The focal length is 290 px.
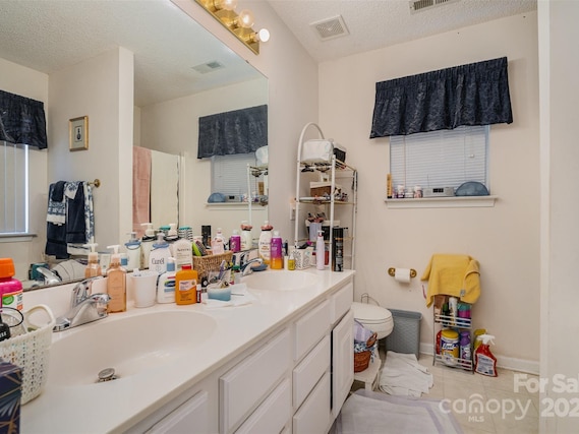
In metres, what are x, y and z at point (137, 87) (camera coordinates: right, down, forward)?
(-0.60, -0.51, 1.14)

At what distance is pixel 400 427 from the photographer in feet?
4.93

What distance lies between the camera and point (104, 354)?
825 millimetres

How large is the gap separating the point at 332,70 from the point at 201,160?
181cm

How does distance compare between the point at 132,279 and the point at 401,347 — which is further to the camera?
the point at 401,347

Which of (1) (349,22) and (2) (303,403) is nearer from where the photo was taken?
(2) (303,403)

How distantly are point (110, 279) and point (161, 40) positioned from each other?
1002 mm

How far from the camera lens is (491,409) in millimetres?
1694

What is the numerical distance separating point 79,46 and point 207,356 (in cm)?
105

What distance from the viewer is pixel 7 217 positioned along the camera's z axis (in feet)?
2.63

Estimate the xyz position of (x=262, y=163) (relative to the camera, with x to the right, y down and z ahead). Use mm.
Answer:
(-176, -347, 1843)

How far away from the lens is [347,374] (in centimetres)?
157

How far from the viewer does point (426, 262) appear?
2.31 metres

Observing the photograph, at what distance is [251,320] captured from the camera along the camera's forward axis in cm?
91

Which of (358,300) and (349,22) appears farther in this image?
(358,300)

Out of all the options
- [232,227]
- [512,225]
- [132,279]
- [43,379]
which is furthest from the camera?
[512,225]

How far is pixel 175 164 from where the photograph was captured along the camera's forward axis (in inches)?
51.6

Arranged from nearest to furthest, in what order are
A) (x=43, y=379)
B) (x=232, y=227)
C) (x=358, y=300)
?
(x=43, y=379), (x=232, y=227), (x=358, y=300)

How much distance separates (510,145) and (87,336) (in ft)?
8.75

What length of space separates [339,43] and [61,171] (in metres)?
2.26

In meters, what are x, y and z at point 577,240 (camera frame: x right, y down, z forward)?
(1.18, 0.10, 1.15)

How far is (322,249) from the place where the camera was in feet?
5.58

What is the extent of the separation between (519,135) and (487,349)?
1564 mm
